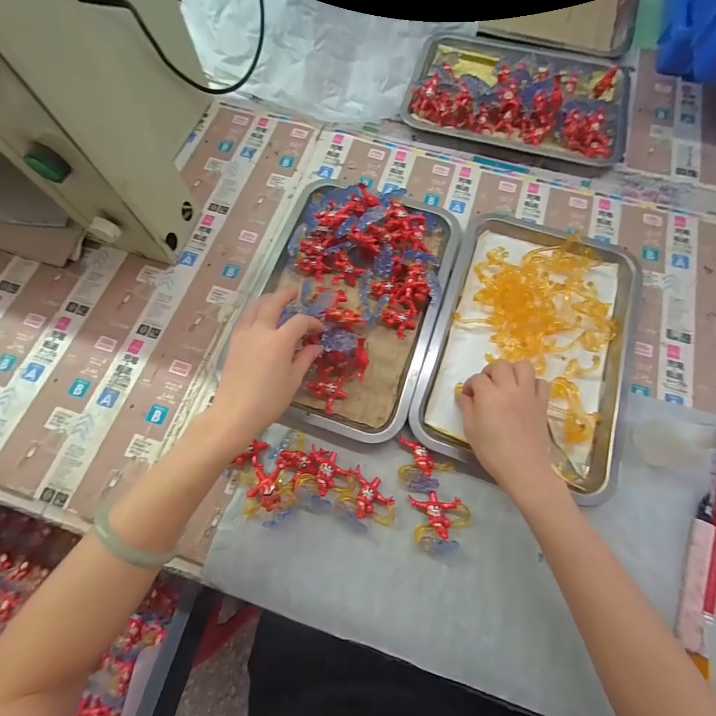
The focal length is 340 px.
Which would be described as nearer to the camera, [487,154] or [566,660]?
[566,660]

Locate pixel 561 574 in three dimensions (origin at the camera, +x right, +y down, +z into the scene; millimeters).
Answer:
(160, 171, 265)

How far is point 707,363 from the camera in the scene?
386 mm

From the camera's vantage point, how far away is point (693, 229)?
0.45 meters

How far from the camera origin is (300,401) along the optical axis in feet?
1.21

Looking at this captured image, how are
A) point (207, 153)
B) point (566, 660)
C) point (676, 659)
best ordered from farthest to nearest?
point (207, 153) → point (566, 660) → point (676, 659)

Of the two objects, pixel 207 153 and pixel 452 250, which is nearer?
pixel 452 250

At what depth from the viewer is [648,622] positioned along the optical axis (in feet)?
0.77

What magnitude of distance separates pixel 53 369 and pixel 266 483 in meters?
0.29

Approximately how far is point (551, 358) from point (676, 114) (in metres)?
0.47

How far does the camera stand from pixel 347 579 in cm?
32.3

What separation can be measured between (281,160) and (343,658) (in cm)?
62.6

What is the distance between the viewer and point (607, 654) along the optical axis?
24.7 cm

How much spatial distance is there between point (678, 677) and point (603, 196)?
517mm

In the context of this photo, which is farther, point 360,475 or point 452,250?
point 452,250

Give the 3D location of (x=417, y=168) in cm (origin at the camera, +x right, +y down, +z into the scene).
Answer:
(8.6, -27.2, 48.3)

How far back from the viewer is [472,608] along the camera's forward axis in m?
0.31

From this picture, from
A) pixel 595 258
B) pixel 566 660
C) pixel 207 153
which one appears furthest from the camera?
pixel 207 153

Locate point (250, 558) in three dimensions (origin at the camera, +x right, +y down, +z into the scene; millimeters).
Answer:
(-103, 193, 323)

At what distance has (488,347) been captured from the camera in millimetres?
390

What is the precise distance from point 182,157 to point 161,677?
686 millimetres

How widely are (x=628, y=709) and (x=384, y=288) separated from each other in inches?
15.78

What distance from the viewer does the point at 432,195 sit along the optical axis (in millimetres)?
468
